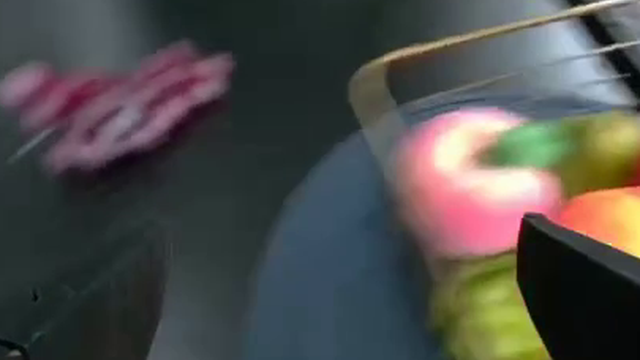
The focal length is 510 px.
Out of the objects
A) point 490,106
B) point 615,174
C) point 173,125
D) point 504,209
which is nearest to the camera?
point 504,209

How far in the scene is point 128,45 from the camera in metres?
0.38

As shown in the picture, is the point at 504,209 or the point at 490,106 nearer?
the point at 504,209

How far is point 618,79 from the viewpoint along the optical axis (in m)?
0.40

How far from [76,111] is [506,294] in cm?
24.9

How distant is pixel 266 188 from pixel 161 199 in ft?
0.22

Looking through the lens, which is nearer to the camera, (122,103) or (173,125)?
(122,103)

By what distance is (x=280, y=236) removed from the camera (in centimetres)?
31.8

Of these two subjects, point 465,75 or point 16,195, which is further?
point 465,75

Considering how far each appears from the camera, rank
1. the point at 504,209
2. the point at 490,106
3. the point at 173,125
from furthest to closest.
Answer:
the point at 490,106
the point at 173,125
the point at 504,209

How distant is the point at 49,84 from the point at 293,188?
15.6cm

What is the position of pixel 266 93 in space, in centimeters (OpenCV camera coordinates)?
(-3.9, -6.2, 36.7)

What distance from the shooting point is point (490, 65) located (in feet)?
1.31

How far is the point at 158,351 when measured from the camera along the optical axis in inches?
11.13

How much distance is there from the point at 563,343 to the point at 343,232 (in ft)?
0.76

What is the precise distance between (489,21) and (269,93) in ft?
0.64

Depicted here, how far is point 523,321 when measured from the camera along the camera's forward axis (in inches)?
9.72

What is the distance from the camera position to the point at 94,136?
299 millimetres

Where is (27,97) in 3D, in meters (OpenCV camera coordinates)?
(-0.161, -0.046, 0.274)

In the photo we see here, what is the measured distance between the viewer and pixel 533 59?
406 mm

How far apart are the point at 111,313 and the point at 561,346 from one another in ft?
0.25

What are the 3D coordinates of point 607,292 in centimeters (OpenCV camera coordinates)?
(4.4, 1.7, 8.0)

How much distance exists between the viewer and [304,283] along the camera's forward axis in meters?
0.31
